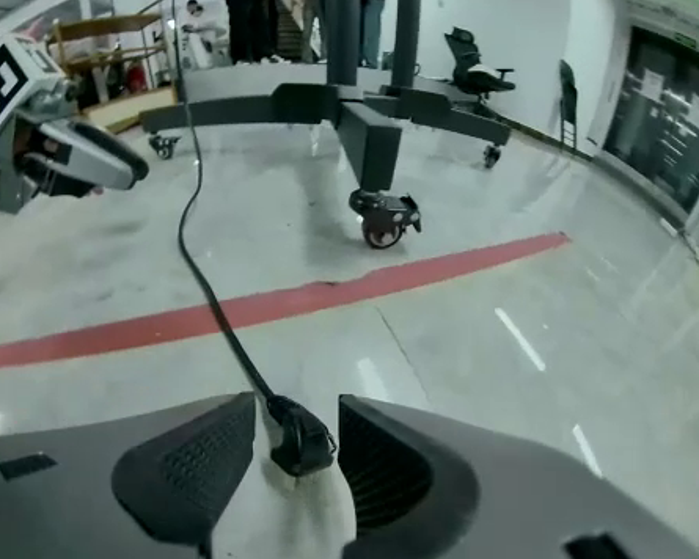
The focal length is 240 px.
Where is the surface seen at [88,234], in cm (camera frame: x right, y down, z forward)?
(-35.6, -6.6, 20.5)

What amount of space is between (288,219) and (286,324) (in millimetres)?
151

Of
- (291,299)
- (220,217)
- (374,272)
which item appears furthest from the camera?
(220,217)

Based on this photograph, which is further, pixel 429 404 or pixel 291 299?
pixel 291 299

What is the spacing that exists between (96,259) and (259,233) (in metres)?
0.205

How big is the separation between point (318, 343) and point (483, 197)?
411 mm

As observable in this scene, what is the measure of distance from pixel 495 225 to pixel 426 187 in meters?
0.126

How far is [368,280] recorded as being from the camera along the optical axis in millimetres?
218

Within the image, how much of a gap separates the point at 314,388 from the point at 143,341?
0.441 feet

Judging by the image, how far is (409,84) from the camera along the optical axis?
16.84 inches

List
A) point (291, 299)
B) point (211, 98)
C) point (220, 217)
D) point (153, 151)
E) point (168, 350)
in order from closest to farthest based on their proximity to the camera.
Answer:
point (168, 350)
point (291, 299)
point (220, 217)
point (153, 151)
point (211, 98)

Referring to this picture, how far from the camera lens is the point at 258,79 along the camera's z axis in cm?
157.9

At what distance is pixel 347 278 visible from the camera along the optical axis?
8.47 inches

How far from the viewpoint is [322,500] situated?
9.9cm

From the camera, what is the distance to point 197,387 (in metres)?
0.124

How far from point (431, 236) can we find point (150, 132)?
1.910ft

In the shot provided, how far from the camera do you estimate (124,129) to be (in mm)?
821

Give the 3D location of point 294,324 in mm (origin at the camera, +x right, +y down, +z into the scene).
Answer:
(-41, 34, 173)

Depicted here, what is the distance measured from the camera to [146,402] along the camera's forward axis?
0.107 meters

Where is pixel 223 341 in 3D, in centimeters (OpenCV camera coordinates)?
(-8.9, 4.5, 15.1)

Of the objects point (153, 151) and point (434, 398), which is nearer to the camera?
point (434, 398)

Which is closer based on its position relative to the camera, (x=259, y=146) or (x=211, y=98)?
(x=259, y=146)

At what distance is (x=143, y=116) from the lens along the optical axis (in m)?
0.323
